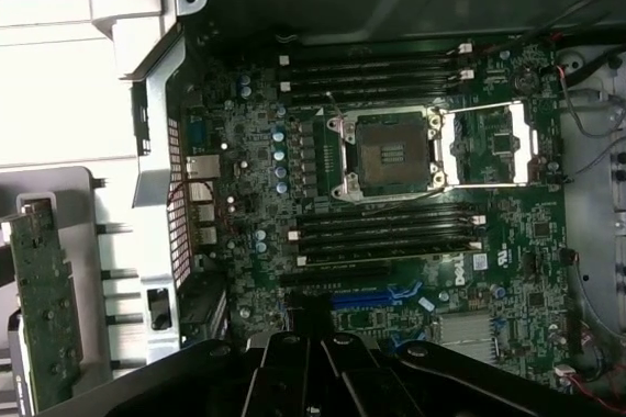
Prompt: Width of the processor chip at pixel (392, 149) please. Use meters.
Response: 0.056

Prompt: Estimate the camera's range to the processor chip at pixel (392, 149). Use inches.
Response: 13.8

